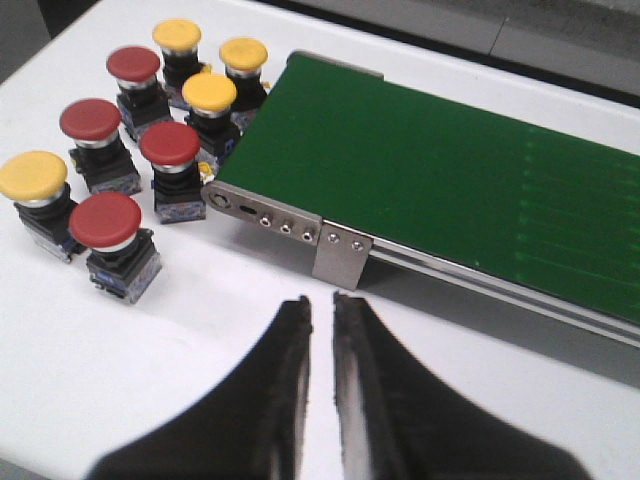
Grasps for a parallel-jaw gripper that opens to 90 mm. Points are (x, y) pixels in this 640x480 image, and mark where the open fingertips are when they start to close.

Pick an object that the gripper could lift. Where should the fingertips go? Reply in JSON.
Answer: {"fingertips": [[64, 263], [165, 226]]}

